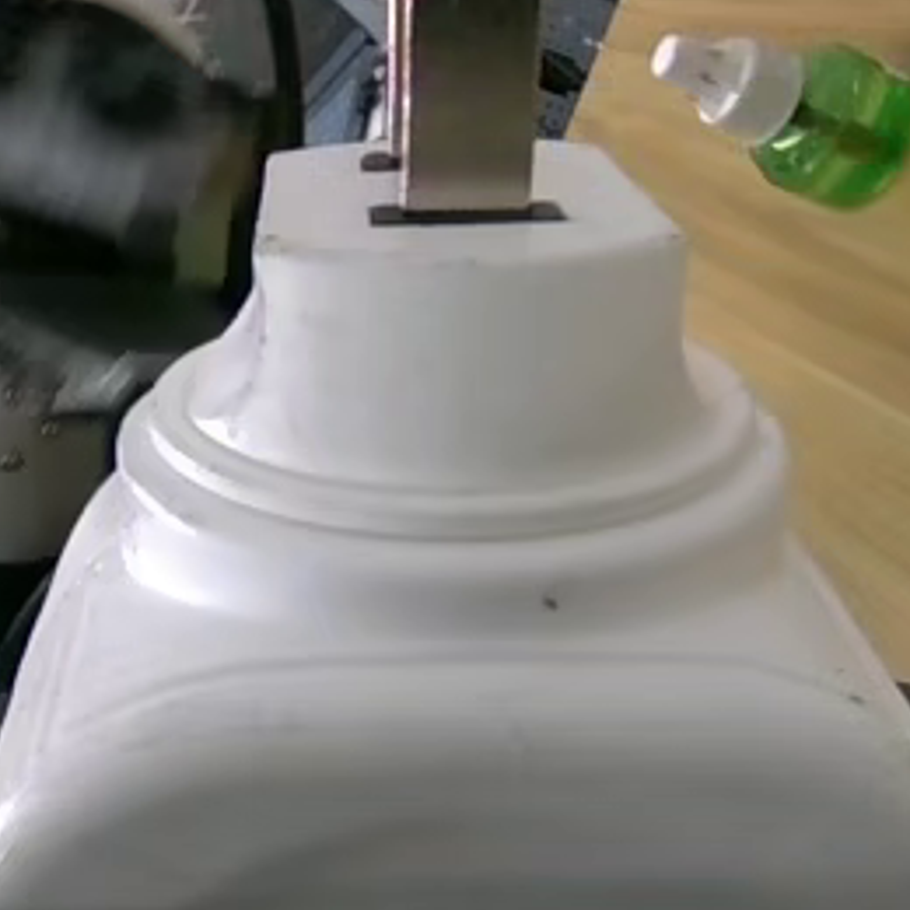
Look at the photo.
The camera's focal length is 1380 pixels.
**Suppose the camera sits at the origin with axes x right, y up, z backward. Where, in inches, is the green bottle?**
(6.2, 5.6, -16.4)

